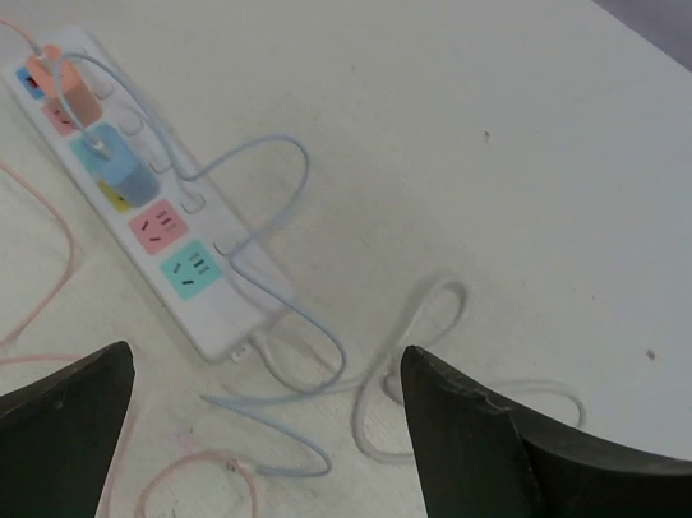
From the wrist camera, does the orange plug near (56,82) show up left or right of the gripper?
left
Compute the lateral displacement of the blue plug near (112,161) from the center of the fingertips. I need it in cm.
left: 11.0cm
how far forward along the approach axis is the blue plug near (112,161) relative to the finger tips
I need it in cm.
19.8cm
